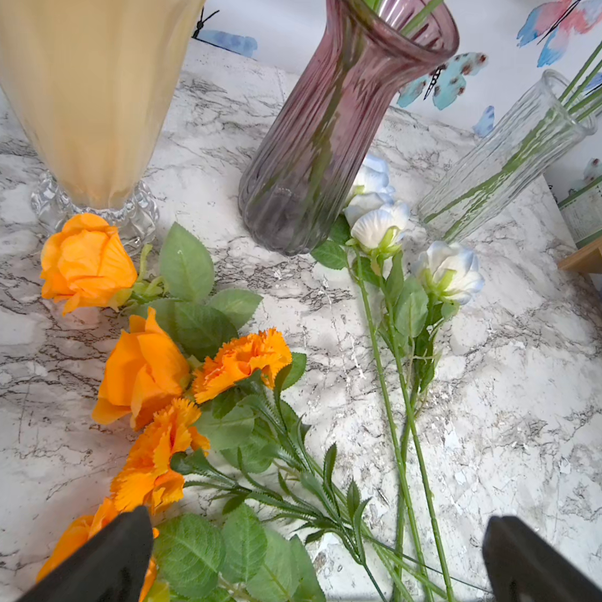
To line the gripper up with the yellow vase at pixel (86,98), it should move 11.5 centimeters left and 10.2 centimeters up.
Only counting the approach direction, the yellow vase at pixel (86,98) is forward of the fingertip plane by 14.8 centimeters.
